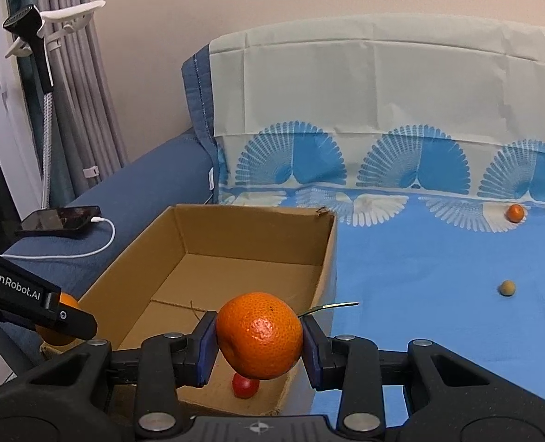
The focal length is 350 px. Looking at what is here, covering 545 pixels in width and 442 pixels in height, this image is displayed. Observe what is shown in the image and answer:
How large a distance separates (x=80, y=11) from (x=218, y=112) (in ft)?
1.502

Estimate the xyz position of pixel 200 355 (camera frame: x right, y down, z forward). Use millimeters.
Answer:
(-21, 39, 95)

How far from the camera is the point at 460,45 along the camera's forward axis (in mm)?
626

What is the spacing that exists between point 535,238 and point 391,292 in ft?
1.183

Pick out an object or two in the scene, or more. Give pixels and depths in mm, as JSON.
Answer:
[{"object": "blue sheet", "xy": [425, 300], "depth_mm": 490}, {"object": "darker tangerine", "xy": [258, 335], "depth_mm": 115}]

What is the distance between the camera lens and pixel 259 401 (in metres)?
0.348

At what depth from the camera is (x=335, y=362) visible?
0.300ft

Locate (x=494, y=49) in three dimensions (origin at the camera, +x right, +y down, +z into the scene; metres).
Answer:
(0.504, -0.395, 0.602)

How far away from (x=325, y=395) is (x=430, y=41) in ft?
2.391

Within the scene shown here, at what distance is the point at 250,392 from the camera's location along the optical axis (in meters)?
0.347

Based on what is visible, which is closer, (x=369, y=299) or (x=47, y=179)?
(x=369, y=299)

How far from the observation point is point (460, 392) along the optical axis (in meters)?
0.060

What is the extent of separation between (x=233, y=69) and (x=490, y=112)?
2.025 feet

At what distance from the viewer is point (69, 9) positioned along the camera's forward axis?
64.1 centimetres

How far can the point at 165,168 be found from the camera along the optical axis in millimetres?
722

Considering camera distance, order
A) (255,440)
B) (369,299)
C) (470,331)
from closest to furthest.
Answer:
(255,440) → (470,331) → (369,299)

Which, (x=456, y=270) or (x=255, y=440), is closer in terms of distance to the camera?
(x=255, y=440)

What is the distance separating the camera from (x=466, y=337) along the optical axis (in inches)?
16.13
